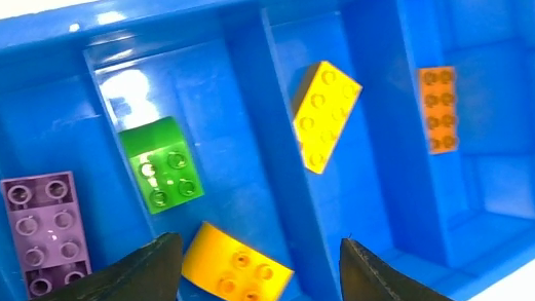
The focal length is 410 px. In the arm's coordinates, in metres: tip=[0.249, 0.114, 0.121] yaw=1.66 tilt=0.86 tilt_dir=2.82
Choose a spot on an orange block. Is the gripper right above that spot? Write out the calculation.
Orange block: at (437, 108)
Going straight down, the gripper lands at: (192, 210)
Error right in the picture ≈ 0.180 m
Error up in the picture ≈ 0.068 m
Picture right, in the arm's axes = (cos(yaw), sin(yaw)) = (cos(1.66), sin(1.66)) = (-0.089, 0.996)
Picture up, in the arm's axes = (-sin(yaw), cos(yaw)) = (-0.996, -0.089)
Move = error right × picture right + error up × picture up = 0.180 × (-0.089, 0.996) + 0.068 × (-0.996, -0.089) = (-0.084, 0.173) m
New position = tip + move = (0.249, 0.114) + (-0.084, 0.173) = (0.165, 0.287) m
Distance to move = √((-0.084)² + 0.173²) = 0.192 m
Lined up (within 0.02 m)? 0.192 ≥ 0.02, so no
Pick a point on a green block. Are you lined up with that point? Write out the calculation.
Green block: at (163, 165)
Going straight down, the gripper lands at: (192, 210)
Error right in the picture ≈ -0.020 m
Error up in the picture ≈ 0.027 m
Picture right, in the arm's axes = (cos(yaw), sin(yaw)) = (cos(1.66), sin(1.66)) = (-0.089, 0.996)
Picture up, in the arm's axes = (-sin(yaw), cos(yaw)) = (-0.996, -0.089)
Move = error right × picture right + error up × picture up = -0.020 × (-0.089, 0.996) + 0.027 × (-0.996, -0.089) = (-0.025, -0.022) m
New position = tip + move = (0.249, 0.114) + (-0.025, -0.022) = (0.224, 0.092) m
Distance to move = √((-0.025)² + (-0.022)²) = 0.033 m
Lined up (within 0.02 m)? 0.033 ≥ 0.02, so no
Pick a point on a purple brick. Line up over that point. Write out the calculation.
Purple brick: at (43, 233)
Going straight down, the gripper lands at: (192, 210)
Error right in the picture ≈ -0.079 m
Error up in the picture ≈ -0.006 m
Picture right, in the arm's axes = (cos(yaw), sin(yaw)) = (cos(1.66), sin(1.66)) = (-0.089, 0.996)
Picture up, in the arm's axes = (-sin(yaw), cos(yaw)) = (-0.996, -0.089)
Move = error right × picture right + error up × picture up = -0.079 × (-0.089, 0.996) + (-0.006) × (-0.996, -0.089) = (0.013, -0.078) m
New position = tip + move = (0.249, 0.114) + (0.013, -0.078) = (0.262, 0.036) m
Distance to move = √(0.013² + (-0.078)²) = 0.079 m
Already lined up (within 0.02 m)? 0.079 ≥ 0.02, so no
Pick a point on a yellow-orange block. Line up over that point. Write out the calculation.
Yellow-orange block: at (237, 269)
Going straight down, the gripper lands at: (192, 210)
Error right in the picture ≈ 0.016 m
Error up in the picture ≈ -0.028 m
Picture right, in the arm's axes = (cos(yaw), sin(yaw)) = (cos(1.66), sin(1.66)) = (-0.089, 0.996)
Picture up, in the arm's axes = (-sin(yaw), cos(yaw)) = (-0.996, -0.089)
Move = error right × picture right + error up × picture up = 0.016 × (-0.089, 0.996) + (-0.028) × (-0.996, -0.089) = (0.026, 0.018) m
New position = tip + move = (0.249, 0.114) + (0.026, 0.018) = (0.275, 0.132) m
Distance to move = √(0.026² + 0.018²) = 0.032 m
Already lined up (within 0.02 m)? 0.032 ≥ 0.02, so no
